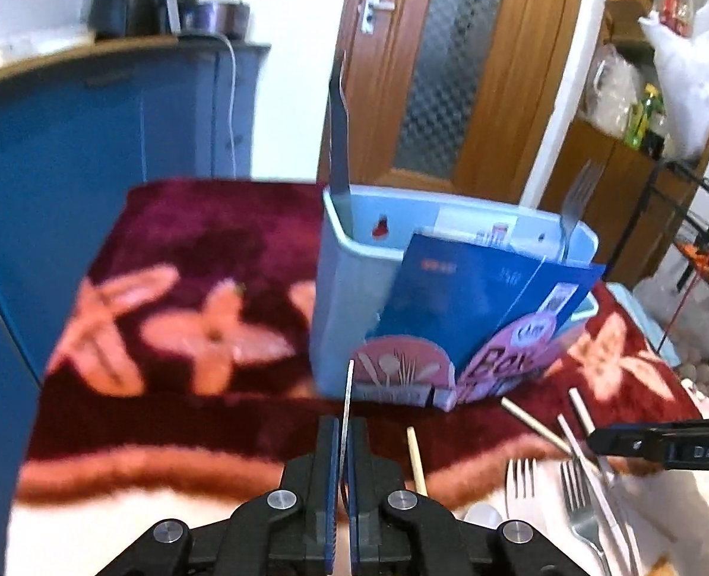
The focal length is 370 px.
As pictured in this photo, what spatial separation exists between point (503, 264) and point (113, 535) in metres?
0.222

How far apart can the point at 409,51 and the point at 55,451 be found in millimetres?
1462

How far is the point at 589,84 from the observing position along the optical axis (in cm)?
96.8

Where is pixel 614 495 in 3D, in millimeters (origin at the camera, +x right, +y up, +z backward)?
(178, -132, -170)

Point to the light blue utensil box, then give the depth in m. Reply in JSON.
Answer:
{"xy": [347, 281], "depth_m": 0.159}

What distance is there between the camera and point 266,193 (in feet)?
1.366

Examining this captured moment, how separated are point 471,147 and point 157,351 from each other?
56.33 inches

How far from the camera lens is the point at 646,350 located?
0.334 meters

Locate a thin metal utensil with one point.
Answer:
[347, 393]

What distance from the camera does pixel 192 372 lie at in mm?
220

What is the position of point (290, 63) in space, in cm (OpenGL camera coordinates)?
(-24.4, 89.4, -124.1)

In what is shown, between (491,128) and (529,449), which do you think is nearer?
(529,449)

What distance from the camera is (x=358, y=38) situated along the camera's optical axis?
1.142 m

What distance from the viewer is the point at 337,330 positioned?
0.181 m

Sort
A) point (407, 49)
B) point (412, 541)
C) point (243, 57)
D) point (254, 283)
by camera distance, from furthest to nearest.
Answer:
point (407, 49)
point (243, 57)
point (254, 283)
point (412, 541)

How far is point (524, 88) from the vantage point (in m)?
1.182

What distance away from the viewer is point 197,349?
22.7 cm

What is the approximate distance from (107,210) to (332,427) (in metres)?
0.759

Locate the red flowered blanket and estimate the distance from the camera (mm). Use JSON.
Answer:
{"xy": [188, 257], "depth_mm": 292}

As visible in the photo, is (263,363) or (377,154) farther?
(377,154)
